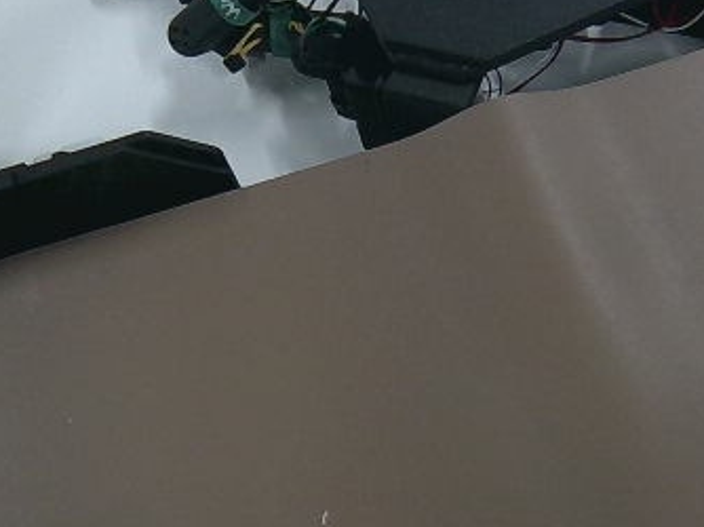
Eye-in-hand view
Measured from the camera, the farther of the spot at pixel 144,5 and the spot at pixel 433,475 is the spot at pixel 144,5.
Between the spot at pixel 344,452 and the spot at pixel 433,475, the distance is 4.6 cm.
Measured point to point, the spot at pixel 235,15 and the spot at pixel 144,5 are 16.3 cm apart.
